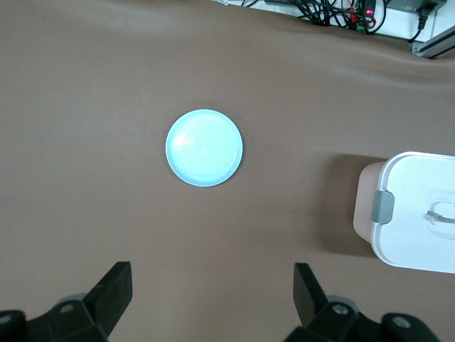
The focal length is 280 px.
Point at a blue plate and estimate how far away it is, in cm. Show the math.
Location: (204, 147)
Edges: (165, 148), (242, 148)
Apparent span = 242 − 165 = 77 px
Physical span ≈ 18.7 cm
Depth = focal length × physical span / apparent span = 280 × 18.7 / 77 = 68.0 cm
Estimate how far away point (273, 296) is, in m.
0.706
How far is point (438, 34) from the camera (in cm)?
69.3
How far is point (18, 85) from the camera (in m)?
0.658
